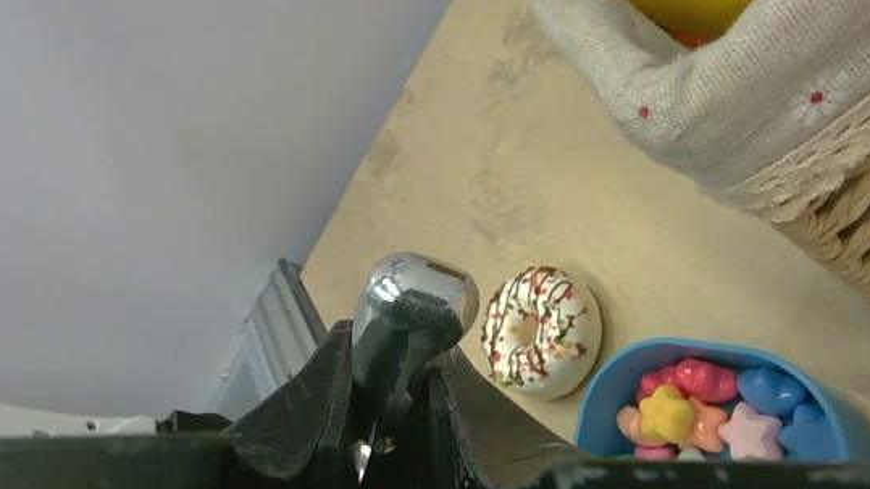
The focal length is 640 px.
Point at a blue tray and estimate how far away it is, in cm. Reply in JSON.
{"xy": [715, 409], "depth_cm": 25.2}
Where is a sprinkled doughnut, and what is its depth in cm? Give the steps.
Pixel: (544, 330)
Opposite edges: (524, 395), (558, 268)
Apparent size = sqrt((558 - 524)^2 + (395 - 268)^2) = 131 px
Actual size: about 6.7 cm
Depth = focal length * actual size / apparent size = 640 * 6.7 / 131 = 32.7 cm
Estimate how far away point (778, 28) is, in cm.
10.2
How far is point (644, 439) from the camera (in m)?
0.262
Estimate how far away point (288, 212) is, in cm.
63.5
